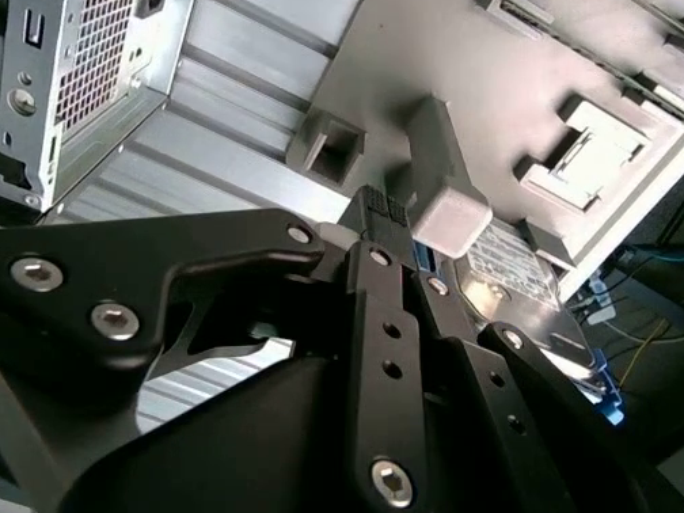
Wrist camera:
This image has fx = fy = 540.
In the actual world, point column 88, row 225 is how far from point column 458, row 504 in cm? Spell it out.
seven centimetres
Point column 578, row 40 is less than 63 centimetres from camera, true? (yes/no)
yes
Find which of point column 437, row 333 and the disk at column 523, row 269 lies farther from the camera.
the disk at column 523, row 269
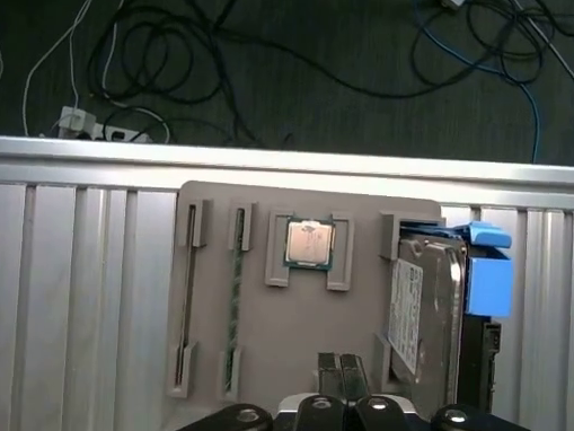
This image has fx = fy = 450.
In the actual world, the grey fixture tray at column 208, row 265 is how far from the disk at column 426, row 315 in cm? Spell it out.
eighteen centimetres
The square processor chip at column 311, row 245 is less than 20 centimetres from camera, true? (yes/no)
no
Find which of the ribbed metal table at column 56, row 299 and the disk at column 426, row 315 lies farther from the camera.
the ribbed metal table
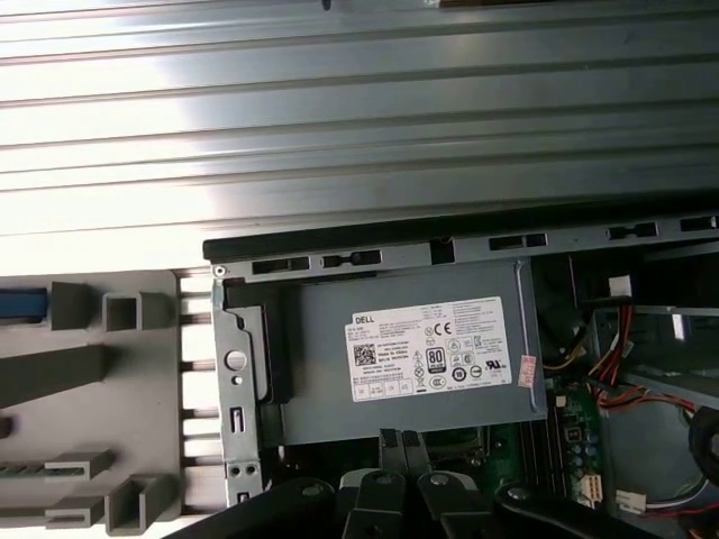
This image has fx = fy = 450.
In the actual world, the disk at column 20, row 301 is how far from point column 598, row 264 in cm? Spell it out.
thirty-seven centimetres
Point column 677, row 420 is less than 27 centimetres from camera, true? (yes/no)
no
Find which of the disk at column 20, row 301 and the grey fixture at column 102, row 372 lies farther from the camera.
the grey fixture
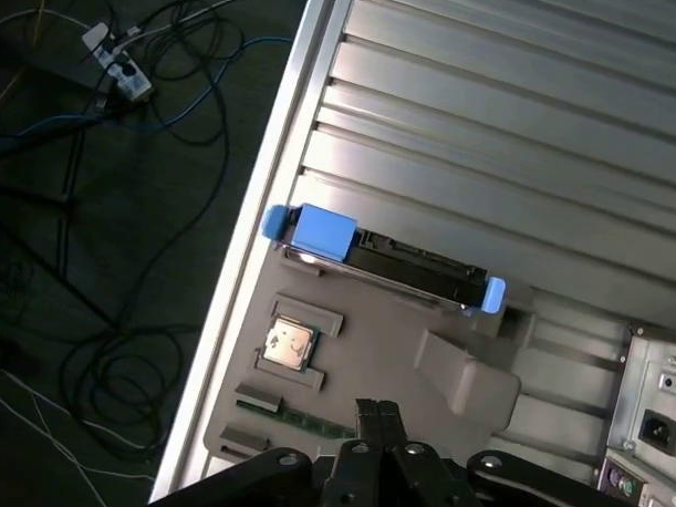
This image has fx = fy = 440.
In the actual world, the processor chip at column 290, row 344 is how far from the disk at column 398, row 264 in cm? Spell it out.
sixteen centimetres
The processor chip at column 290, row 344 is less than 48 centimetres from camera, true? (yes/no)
yes
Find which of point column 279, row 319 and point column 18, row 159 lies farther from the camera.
point column 18, row 159
